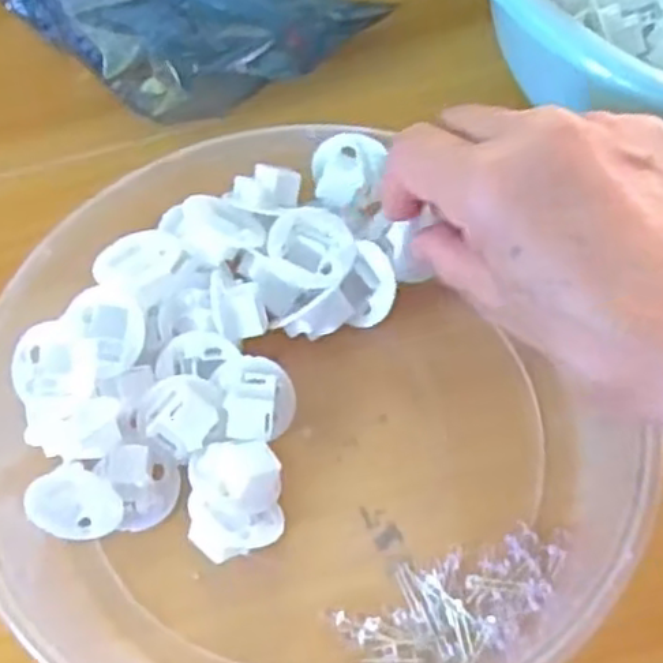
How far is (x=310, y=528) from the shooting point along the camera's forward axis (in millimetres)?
315

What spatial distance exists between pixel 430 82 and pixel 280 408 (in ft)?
0.561

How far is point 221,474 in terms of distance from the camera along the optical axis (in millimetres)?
308

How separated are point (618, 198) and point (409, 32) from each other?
0.639ft

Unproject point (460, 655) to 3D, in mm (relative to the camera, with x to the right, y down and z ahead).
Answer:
(41, 104, 285)

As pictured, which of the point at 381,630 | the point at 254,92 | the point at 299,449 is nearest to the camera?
the point at 381,630

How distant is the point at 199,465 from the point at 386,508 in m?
0.069

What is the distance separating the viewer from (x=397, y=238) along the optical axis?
13.20 inches

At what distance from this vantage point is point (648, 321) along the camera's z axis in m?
0.242

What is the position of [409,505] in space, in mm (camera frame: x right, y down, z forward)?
(28, 62, 318)

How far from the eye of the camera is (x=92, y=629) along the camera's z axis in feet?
0.967

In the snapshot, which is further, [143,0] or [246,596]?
[143,0]

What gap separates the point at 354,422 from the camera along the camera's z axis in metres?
0.335

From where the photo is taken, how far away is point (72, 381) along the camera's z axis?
31.5 cm

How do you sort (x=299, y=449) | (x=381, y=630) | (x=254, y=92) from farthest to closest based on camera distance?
(x=254, y=92), (x=299, y=449), (x=381, y=630)

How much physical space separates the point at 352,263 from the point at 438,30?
0.438 feet

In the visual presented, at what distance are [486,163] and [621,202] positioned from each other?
3.8cm

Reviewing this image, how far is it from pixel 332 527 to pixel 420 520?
32 mm

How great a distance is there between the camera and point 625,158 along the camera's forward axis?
0.253 metres

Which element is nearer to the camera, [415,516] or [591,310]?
[591,310]

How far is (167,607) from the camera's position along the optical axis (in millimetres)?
301

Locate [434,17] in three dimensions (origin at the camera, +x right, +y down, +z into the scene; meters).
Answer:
(0.047, -0.143, 0.409)

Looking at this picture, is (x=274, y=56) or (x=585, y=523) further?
(x=274, y=56)
